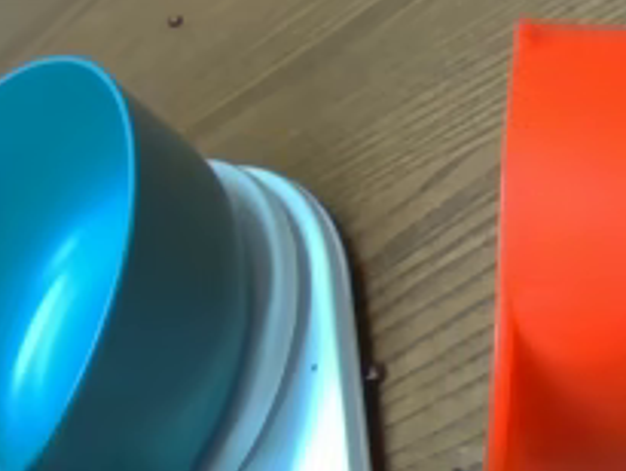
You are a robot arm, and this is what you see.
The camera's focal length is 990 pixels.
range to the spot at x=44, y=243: 405 mm.
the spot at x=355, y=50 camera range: 412 mm.
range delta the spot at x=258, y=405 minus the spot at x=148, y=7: -231 mm.
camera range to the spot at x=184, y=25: 516 mm.
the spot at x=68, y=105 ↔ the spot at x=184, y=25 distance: 170 mm.
